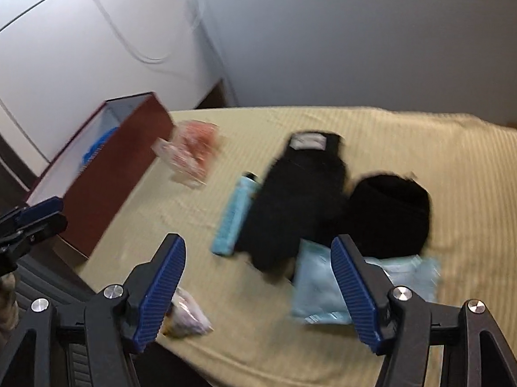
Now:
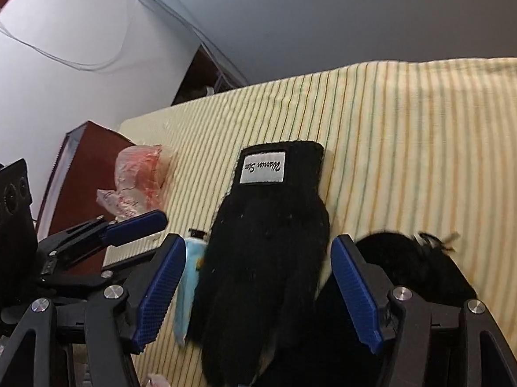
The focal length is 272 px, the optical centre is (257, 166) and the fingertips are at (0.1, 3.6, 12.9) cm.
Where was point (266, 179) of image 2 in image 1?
[312, 146]
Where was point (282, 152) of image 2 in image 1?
[321, 135]
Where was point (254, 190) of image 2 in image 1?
[300, 152]
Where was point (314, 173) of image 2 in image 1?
[337, 148]
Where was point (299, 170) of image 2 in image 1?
[330, 144]
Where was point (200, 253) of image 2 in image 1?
[252, 188]
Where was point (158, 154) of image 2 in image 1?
[214, 129]
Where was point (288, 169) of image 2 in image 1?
[324, 142]
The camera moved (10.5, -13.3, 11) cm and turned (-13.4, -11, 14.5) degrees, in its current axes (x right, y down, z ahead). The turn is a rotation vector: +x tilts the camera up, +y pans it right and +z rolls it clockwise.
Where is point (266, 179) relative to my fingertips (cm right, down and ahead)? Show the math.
Match in image 1: (312, 146)
Lens distortion: small
With the camera's turn undone = (312, 146) rotated by (13.4, 11, -14.5) degrees = (357, 55)
Disparity in y = 55 - 179 = -124 px
Pixels from centre = 55 - 166 = -111 px
Depth = (focal length · move down - pixels from centre · move ahead) / disparity = (272 · (-13.3) - (-111) · 11) / (-124) = (-3617.6 - (-1221)) / (-124) = -2396.6 / (-124) = 19.3 cm
Right of the camera = (x - centre x) · depth / focal length = (266 - 257) · 19.3 / 272 = 0.6 cm
Down from the camera = (y - centre y) · depth / focal length = (179 - 166) · 19.3 / 272 = 0.9 cm
From the fingertips = (right, down, depth) - fingertips = (0.6, 0.9, 19.3) - (0.1, 3.6, 12.9) = (0.5, -2.7, 6.4) cm
Between the fingers? no
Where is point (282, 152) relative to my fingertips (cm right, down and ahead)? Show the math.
Match in image 1: (321, 135)
Lens distortion: small
With the camera's turn undone = (321, 135) rotated by (13.4, 11, -14.5) degrees = (365, 39)
Disparity in y = 39 - 152 = -113 px
Pixels from centre = 39 - 166 = -127 px
Depth = (focal length · move down - pixels from centre · move ahead) / disparity = (272 · (-13.3) - (-127) · 11) / (-113) = (-3617.6 - (-1397)) / (-113) = -2220.6 / (-113) = 19.7 cm
Right of the camera = (x - centre x) · depth / focal length = (282 - 257) · 19.7 / 272 = 1.8 cm
Down from the camera = (y - centre y) · depth / focal length = (152 - 166) · 19.7 / 272 = -1.0 cm
From the fingertips = (right, down, depth) - fingertips = (1.8, -1.0, 19.7) - (0.1, 3.6, 12.9) = (1.7, -4.6, 6.8) cm
Between the fingers? no
